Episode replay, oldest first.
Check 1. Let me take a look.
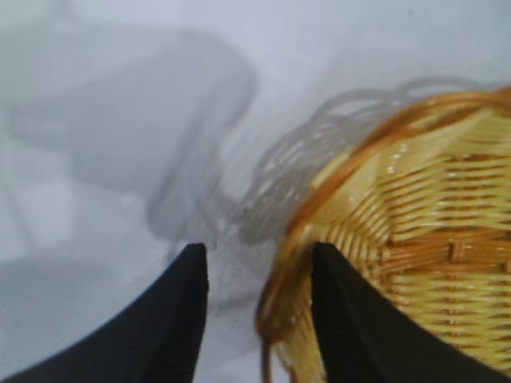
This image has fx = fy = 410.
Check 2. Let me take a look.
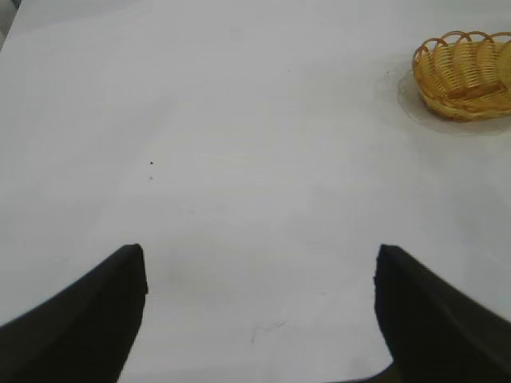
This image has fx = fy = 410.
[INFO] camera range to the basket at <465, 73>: 0.481m
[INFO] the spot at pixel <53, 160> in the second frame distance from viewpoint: 0.451m
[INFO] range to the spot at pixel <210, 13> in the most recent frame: 0.595m
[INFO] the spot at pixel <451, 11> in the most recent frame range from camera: 0.579m
